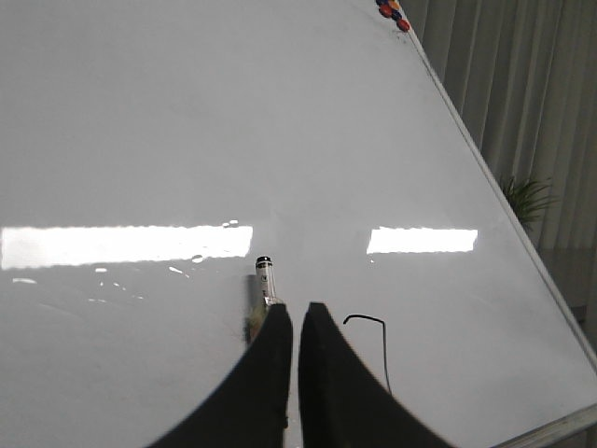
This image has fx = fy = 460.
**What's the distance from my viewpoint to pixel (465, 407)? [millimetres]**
Roughly 467 mm.

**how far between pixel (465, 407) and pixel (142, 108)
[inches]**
17.3 in

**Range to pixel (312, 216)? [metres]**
That's 0.496 m.

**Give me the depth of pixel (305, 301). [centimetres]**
Close to 43.4 cm.

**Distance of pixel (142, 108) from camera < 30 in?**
yes

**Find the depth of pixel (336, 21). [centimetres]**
73.8 cm or so.

